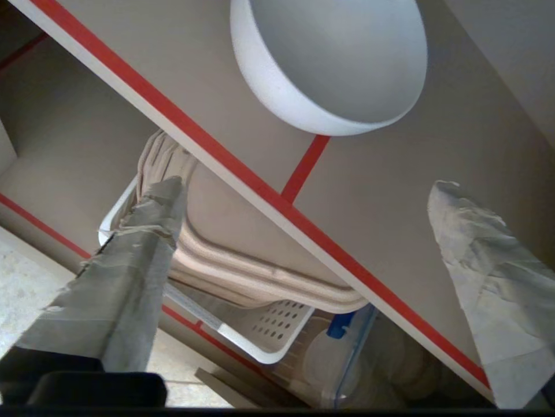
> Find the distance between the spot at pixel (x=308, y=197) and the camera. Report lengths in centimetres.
It's 23.8 centimetres away.
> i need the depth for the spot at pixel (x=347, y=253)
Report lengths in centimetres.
24.9 centimetres from the camera.
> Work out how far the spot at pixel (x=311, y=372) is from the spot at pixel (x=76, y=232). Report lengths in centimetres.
The distance is about 38.3 centimetres.
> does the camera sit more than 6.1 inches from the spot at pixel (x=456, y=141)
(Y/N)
Y
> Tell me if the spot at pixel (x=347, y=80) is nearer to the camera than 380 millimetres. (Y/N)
Y
